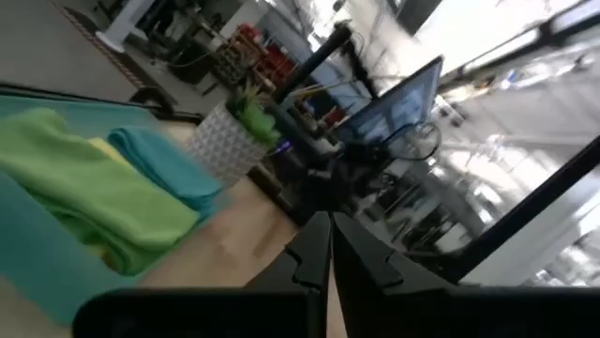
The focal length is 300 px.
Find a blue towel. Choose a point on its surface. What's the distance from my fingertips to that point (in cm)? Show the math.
Where the fingertips would meet: at (330, 225), depth: about 11.0 cm
Blue towel: at (157, 158), depth: about 37.5 cm
Forward = object depth - fingertip depth = 37.5 - 11.0 = 26.5 cm
Right of the fingertips: about -19.1 cm
Down from the fingertips: about -3.6 cm
Distance = sqrt(forward^2 + right^2 + down^2) = sqrt(26.5^2 + (-19.1)^2 + (-3.6)^2) = 32.9 cm
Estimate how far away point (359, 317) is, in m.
0.071
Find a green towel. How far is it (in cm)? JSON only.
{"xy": [115, 210], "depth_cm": 24.6}
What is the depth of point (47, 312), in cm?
18.9
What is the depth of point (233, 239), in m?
0.384
